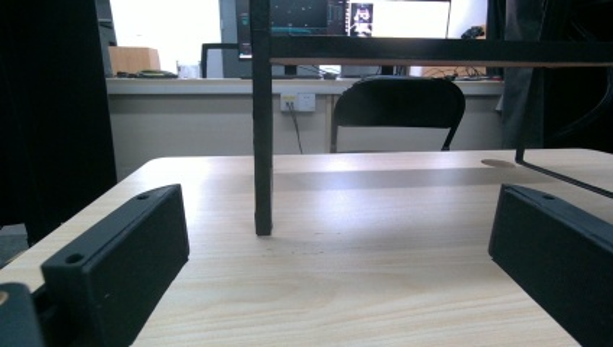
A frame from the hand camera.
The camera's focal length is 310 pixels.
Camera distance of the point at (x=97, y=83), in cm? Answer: It's 113.1 centimeters away.
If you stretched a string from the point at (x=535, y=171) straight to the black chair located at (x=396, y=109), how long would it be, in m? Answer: Best guess: 0.595 meters.
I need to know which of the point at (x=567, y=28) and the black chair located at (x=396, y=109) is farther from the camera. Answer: The point at (x=567, y=28), it's more distant.
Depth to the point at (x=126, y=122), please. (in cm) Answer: 143.1 centimeters.
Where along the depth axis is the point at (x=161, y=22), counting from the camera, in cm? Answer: About 339.9 centimeters.
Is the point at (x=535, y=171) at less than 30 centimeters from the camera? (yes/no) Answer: No.
